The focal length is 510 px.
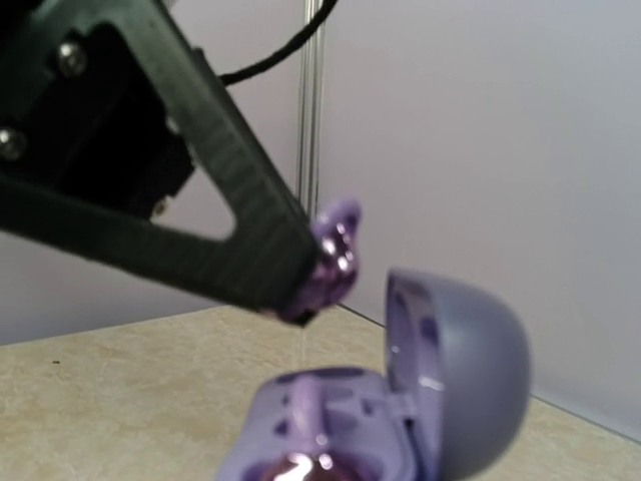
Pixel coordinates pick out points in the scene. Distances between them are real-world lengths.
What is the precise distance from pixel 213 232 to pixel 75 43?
820mm

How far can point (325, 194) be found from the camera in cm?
96.8

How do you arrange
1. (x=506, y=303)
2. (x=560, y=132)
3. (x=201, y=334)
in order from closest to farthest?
(x=560, y=132)
(x=506, y=303)
(x=201, y=334)

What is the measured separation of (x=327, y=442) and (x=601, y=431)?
0.60 m

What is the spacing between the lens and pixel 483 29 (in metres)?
0.65

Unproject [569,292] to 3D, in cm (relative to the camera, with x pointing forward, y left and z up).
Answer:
(59.4, -31.5, -6.4)

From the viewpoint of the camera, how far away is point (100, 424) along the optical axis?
0.51m

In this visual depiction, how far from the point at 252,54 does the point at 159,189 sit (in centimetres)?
80.1

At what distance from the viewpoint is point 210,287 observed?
0.09m

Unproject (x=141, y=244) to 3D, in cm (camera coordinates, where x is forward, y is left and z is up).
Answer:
(8.9, 3.1, -0.1)

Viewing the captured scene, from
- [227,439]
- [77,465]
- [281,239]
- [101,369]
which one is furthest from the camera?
[101,369]

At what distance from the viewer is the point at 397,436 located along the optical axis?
0.210ft

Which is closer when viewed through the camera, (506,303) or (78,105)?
(78,105)

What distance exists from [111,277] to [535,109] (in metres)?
0.68

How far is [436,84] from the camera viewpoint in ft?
2.39

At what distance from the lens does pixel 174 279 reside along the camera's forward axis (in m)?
0.09

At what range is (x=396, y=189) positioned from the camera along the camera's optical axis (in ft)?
2.69

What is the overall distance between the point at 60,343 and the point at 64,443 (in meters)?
0.26

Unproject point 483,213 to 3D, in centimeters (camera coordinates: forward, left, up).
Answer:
(68.9, -23.3, 3.7)

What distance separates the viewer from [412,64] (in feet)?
2.50

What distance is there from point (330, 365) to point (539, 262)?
12.14 inches

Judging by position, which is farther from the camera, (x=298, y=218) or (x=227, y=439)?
(x=227, y=439)
